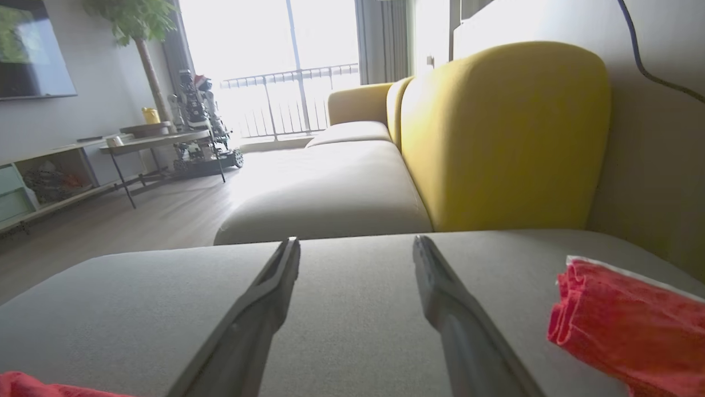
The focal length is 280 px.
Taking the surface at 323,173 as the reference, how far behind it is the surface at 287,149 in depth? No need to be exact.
Approximately 3.0 m.
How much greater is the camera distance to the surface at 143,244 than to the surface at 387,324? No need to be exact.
Approximately 1.2 m.
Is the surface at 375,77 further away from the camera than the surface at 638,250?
Yes.
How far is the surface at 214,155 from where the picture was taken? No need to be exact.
Approximately 3.1 m.
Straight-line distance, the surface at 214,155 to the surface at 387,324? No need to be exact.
Approximately 3.2 m.
